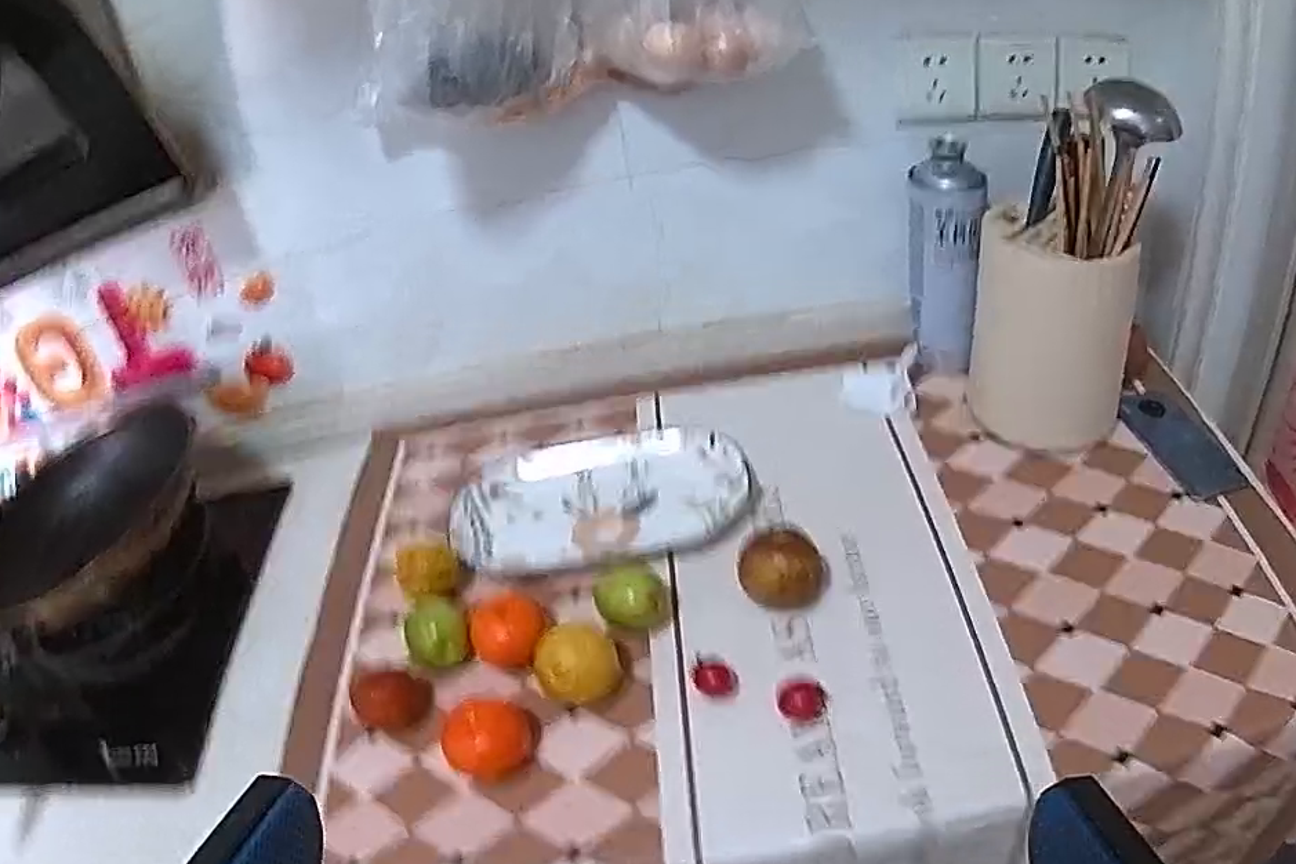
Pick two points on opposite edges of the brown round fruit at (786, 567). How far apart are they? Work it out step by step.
Physical span ≈ 6.9 cm
Opposite edges: (737, 567), (826, 567)
Apparent span = 826 − 737 = 89 px
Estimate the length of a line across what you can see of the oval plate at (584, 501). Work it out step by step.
Physical span ≈ 28.5 cm
Opposite edges: (448, 525), (750, 475)
Apparent span = √((750 − 448)² + (525 − 475)²) = 306 px
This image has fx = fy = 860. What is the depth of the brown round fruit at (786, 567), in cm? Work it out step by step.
Distance = focal length × physical span / apparent span = 860 × 6.9 / 89 = 66.7 cm
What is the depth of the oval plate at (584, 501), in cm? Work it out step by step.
Distance = focal length × physical span / apparent span = 860 × 28.5 / 306 = 80.1 cm
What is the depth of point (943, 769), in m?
0.558
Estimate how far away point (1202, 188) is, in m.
0.714
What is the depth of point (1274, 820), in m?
0.630
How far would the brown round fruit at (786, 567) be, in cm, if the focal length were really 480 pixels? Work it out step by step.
Distance = focal length × physical span / apparent span = 480 × 6.9 / 89 = 37.2 cm
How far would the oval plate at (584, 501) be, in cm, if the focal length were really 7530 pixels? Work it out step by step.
Distance = focal length × physical span / apparent span = 7530 × 28.5 / 306 = 701.3 cm
